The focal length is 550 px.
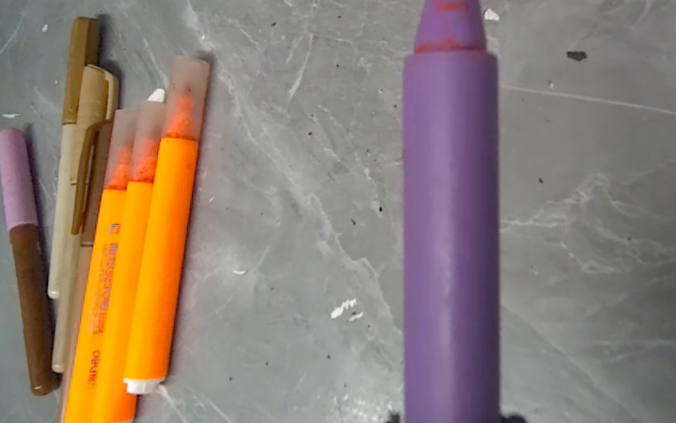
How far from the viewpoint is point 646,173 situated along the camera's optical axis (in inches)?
5.90

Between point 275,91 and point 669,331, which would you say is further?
point 275,91

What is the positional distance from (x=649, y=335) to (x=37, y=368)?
0.268 meters

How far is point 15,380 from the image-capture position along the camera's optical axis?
323 millimetres

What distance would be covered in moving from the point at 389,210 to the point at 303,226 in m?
0.039

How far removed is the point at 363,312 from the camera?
0.204m

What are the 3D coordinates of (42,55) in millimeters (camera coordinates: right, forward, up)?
(-169, 356, 89)

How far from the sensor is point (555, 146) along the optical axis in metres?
0.167

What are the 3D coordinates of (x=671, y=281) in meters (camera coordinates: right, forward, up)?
(0.094, 0.144, -0.019)

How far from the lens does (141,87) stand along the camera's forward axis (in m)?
0.297

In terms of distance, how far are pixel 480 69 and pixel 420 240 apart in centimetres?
2.3

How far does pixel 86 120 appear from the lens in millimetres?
299

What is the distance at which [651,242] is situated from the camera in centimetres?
14.8

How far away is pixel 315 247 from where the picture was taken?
8.68 inches

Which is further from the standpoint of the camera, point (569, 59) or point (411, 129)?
point (569, 59)

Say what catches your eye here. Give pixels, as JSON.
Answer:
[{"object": "purple pen", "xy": [450, 212]}]

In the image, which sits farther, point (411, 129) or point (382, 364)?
point (382, 364)

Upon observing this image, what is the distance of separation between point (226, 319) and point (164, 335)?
0.091ft
